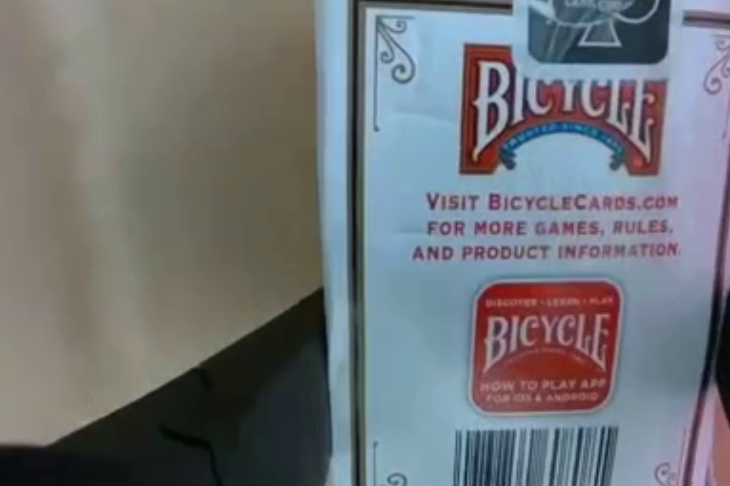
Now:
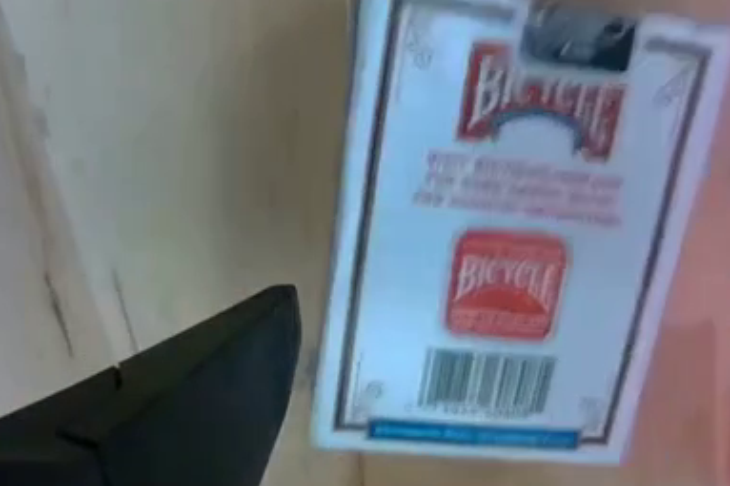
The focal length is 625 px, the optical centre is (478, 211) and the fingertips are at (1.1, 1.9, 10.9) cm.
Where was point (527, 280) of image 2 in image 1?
[573, 336]
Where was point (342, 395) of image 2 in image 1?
out of view
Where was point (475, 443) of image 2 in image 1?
out of view
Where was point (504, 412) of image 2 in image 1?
out of view
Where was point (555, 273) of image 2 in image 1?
[608, 322]
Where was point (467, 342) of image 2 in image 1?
[506, 419]
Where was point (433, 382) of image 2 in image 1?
[468, 470]
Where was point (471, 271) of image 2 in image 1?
[501, 334]
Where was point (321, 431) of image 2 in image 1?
out of view
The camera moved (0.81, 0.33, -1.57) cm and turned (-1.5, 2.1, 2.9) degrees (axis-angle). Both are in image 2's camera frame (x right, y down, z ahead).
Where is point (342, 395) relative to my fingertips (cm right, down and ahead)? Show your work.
In image 1: out of view, so can't triangulate
Depth by eye ≈ 12.3 cm
Right of the camera = (x − centre x) × depth / focal length = (342 − 478) × 12.3 / 625 = -2.7 cm
Down from the camera = (y − centre y) × depth / focal length = (395 − 211) × 12.3 / 625 = 3.6 cm
Offset = (right, down, depth) − fingertips = (-2.7, 3.6, 12.3) − (1.1, 1.9, 10.9) = (-3.8, 1.7, 1.4) cm
If I closed now, would that point be between the fingertips? no
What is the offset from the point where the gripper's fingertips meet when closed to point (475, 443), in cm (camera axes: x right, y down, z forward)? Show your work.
In image 1: out of view, so can't triangulate
Depth by eye ≈ 13.1 cm
Right of the camera = (x − centre x) × depth / focal length = (475 − 478) × 13.1 / 625 = -0.1 cm
Down from the camera = (y − centre y) × depth / focal length = (443 − 211) × 13.1 / 625 = 4.9 cm
Offset = (right, down, depth) − fingertips = (-0.1, 4.9, 13.1) − (1.1, 1.9, 10.9) = (-1.2, 3.0, 2.2) cm
If I closed now, would that point be between the fingertips? no
